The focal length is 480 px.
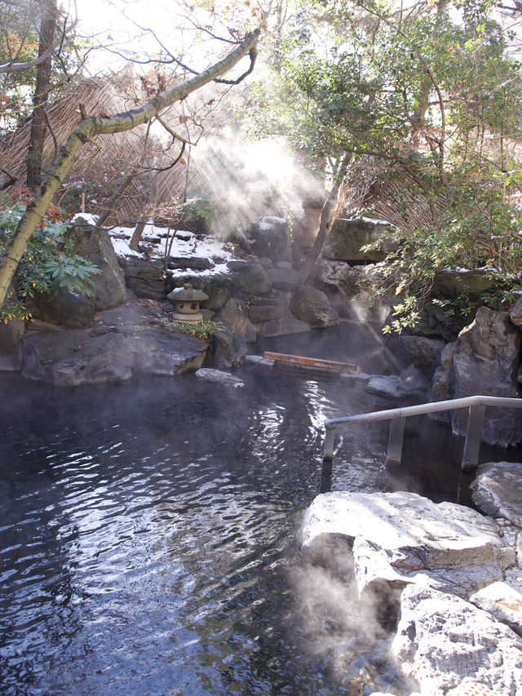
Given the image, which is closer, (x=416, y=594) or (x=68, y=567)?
(x=416, y=594)

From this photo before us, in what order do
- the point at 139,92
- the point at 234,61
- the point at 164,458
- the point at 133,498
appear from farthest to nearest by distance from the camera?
the point at 139,92, the point at 164,458, the point at 133,498, the point at 234,61

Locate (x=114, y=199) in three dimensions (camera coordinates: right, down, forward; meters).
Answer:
(-3.24, -3.28, 10.66)

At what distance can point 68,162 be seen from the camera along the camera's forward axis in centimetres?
207

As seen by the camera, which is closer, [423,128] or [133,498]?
[133,498]

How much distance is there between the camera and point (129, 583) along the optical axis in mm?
3963

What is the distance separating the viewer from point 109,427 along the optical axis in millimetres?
7375

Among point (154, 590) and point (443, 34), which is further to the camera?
point (443, 34)

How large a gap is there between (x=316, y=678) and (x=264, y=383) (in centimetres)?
757

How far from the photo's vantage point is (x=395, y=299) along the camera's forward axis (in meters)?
11.9

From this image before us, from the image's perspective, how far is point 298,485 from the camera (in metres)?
5.92

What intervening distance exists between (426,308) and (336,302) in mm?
5150

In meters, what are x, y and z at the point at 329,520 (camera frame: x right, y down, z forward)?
(0.64, 1.62, 4.55)

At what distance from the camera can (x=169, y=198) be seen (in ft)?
50.8

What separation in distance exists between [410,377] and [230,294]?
5639 mm

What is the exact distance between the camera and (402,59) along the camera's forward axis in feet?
23.9

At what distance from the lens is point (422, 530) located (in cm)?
426

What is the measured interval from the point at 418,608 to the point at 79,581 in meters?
2.67

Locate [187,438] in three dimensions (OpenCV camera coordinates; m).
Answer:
(-1.10, 1.35, 7.20)

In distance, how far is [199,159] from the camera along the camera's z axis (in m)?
16.5

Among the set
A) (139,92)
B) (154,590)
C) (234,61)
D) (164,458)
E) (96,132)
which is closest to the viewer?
(96,132)

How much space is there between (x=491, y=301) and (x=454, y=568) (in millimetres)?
6255

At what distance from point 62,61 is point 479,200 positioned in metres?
5.95
